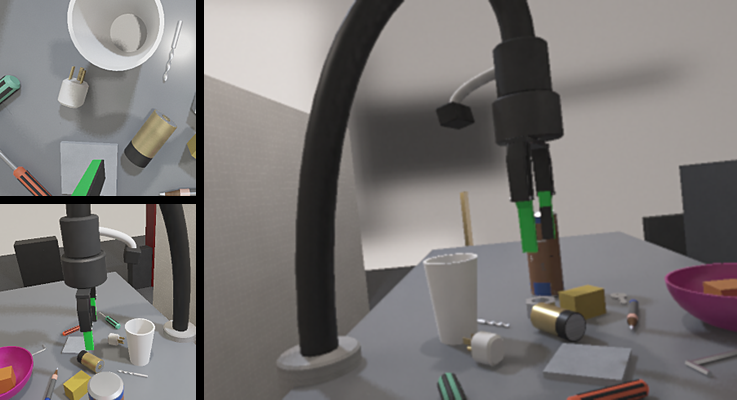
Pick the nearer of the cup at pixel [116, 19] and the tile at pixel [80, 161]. cup
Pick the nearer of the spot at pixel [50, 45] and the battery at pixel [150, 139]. battery at pixel [150, 139]
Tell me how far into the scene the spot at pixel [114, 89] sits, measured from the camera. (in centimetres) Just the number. 26.8
